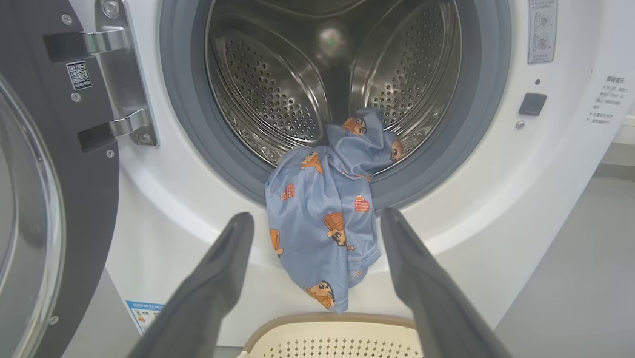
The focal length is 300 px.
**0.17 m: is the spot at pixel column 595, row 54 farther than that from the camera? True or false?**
true

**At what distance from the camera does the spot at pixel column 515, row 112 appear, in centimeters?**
30

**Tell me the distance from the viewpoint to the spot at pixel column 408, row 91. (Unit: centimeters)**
67

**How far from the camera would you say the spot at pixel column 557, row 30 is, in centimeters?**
26

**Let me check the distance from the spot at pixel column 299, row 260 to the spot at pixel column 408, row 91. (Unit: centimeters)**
49

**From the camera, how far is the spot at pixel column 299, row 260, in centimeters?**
36

